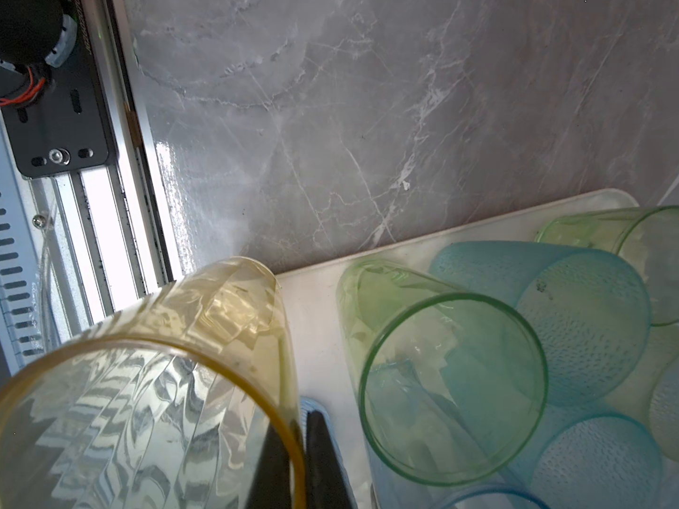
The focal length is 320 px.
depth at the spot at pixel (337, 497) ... 6.5 cm
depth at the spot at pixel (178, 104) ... 23.3 cm
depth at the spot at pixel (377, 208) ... 27.2 cm
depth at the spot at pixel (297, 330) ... 27.3 cm
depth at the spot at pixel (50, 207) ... 22.6 cm
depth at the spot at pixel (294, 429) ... 8.3 cm
